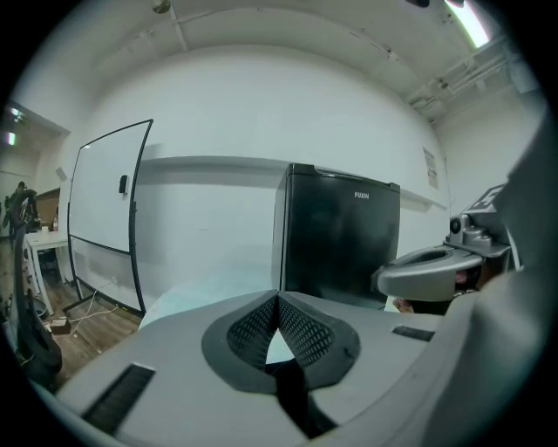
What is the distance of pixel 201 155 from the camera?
734 mm

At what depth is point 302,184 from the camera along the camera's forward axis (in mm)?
312

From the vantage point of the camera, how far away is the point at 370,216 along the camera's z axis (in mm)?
332

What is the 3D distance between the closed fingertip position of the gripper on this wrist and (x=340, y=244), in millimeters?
265

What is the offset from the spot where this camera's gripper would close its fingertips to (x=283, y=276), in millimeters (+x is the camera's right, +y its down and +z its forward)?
(5, 83, 215)

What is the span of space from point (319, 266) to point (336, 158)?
0.853 meters

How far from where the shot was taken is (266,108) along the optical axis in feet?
2.537

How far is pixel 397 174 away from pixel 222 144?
1.508 m

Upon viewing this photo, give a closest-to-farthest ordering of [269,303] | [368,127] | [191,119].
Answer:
[269,303] < [191,119] < [368,127]

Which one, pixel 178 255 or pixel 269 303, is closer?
pixel 269 303

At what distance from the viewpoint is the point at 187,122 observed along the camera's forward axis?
0.701 m

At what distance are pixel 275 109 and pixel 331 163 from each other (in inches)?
22.78

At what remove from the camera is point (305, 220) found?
31.5 centimetres

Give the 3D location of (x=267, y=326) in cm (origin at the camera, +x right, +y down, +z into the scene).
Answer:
(-0.9, 8.1, 8.7)

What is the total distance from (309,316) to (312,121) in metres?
1.138

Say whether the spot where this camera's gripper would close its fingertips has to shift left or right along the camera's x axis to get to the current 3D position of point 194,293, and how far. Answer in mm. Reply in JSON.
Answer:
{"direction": "left", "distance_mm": 369}

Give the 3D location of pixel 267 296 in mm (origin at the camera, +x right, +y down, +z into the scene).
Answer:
(-9, 58, 95)

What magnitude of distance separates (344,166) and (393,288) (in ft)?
3.259

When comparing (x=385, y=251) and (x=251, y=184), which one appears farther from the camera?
(x=251, y=184)

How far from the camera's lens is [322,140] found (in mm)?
837

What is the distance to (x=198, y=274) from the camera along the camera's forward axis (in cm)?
86.9

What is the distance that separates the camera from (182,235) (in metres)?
0.859

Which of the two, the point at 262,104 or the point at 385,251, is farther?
the point at 262,104

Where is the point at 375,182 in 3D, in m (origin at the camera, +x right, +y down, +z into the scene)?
(0.291, -0.125, 0.333)

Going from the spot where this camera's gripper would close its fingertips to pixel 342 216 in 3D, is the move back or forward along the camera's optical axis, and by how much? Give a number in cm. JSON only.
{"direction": "forward", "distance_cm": 21.2}

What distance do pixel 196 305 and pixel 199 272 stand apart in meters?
0.554

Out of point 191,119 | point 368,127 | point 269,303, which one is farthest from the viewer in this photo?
point 368,127
